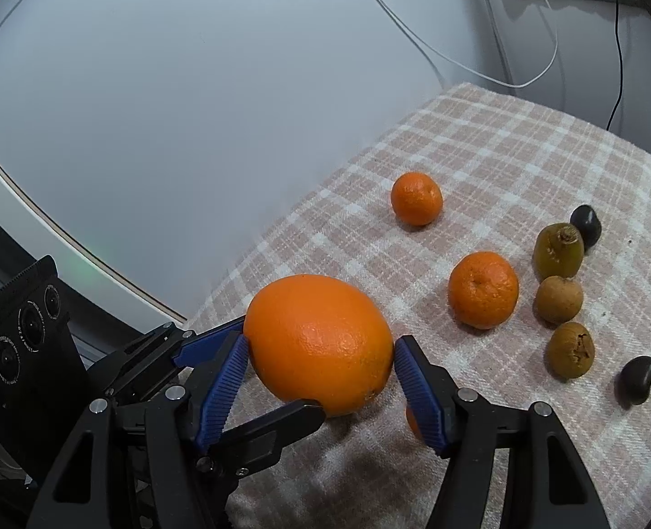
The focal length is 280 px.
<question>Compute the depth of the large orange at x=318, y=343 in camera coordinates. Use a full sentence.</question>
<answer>Relative to the camera, the large orange at x=318, y=343 sits at a depth of 98 millimetres.</answer>
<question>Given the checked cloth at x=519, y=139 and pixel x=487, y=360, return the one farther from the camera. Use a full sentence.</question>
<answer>When the checked cloth at x=519, y=139 and pixel x=487, y=360 are compared by camera distance, the farther is the checked cloth at x=519, y=139.</answer>
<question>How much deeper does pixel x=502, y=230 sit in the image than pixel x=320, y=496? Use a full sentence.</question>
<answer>The camera's distance to pixel x=502, y=230 is greater than its distance to pixel x=320, y=496 by 44 millimetres.</answer>
